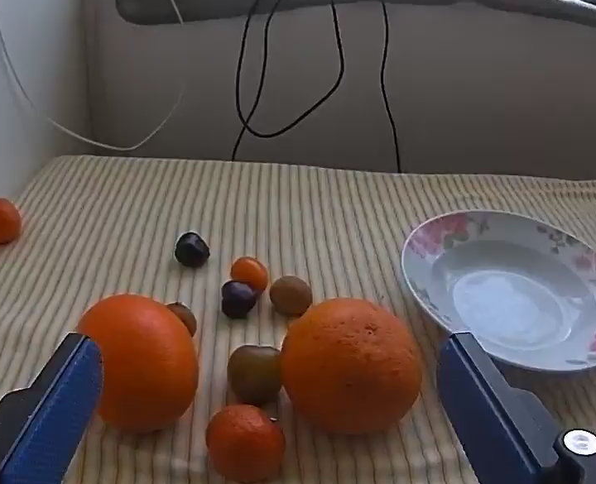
**distance from camera to the point at (x=298, y=19) (cm)? Use a full sentence.**
The point at (x=298, y=19) has a depth from the camera of 55.5cm.

**Need depth of the point at (x=256, y=67) from the camera. (in cm) Tell me briefly.**
The depth of the point at (x=256, y=67) is 58.0cm.

**From where this photo was taken, how far away is the point at (x=243, y=455) (cm)? Tell me briefly.**
The point at (x=243, y=455) appears at a camera distance of 21.9cm.

**How much distance separates the camera from the point at (x=420, y=130) (cm)? Use a full sentence.**
Relative to the camera, the point at (x=420, y=130) sits at a depth of 64.5cm.

**Which is farther away in this picture, the point at (x=509, y=337) or the point at (x=564, y=473)? Use a full sentence.**
Out of the point at (x=509, y=337) and the point at (x=564, y=473), the one further from the camera is the point at (x=509, y=337).

